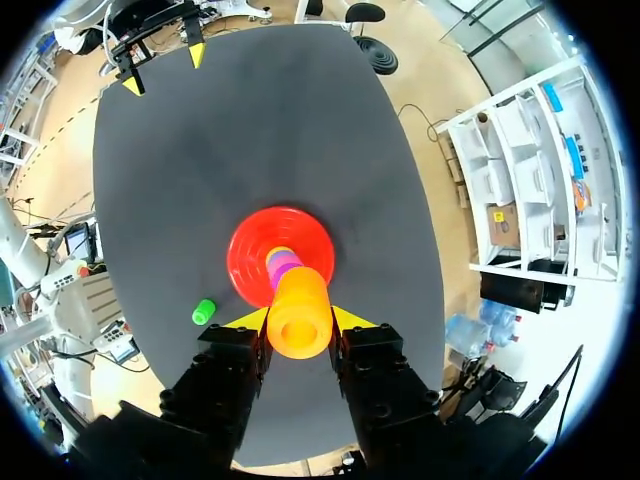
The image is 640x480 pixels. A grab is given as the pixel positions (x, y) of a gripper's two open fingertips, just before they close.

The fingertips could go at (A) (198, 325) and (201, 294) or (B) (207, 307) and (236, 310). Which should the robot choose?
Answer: A

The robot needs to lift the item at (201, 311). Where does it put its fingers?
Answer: [[194, 301], [216, 319]]

